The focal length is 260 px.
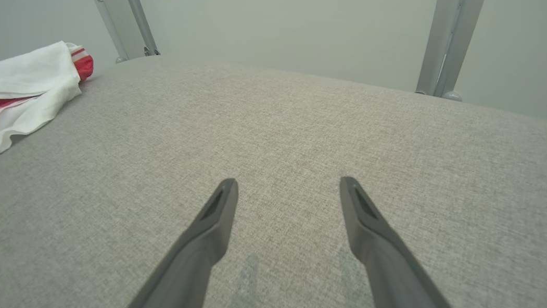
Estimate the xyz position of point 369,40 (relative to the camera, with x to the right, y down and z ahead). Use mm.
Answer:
(207, -245, 556)

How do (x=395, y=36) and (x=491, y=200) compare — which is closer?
(x=491, y=200)

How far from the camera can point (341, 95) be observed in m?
0.28

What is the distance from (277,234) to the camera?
14.0cm

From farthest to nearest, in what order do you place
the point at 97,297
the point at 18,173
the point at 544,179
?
the point at 18,173
the point at 544,179
the point at 97,297

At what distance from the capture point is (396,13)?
49.9 cm

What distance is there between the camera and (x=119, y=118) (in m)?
0.28

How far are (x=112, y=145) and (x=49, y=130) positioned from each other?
11.4 cm

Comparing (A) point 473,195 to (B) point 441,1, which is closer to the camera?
(A) point 473,195

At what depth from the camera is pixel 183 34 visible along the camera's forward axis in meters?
0.91

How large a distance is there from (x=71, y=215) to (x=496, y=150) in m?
0.30

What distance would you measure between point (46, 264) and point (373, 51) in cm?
61.8

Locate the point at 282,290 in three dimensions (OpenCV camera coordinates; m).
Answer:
(0.004, 0.064, 0.117)

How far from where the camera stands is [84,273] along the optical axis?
0.458 ft

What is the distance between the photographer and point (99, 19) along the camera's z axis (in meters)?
0.91

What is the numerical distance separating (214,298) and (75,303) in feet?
0.25

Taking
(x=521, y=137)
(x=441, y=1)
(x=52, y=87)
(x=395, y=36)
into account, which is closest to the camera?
(x=521, y=137)

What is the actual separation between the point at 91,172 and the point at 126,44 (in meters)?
1.01

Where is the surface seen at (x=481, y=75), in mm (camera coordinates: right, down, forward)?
(399, -151, 478)

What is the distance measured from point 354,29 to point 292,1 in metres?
0.17

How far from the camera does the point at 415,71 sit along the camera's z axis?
0.54 meters

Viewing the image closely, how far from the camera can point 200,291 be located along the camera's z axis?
70mm

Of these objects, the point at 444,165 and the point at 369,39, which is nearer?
the point at 444,165
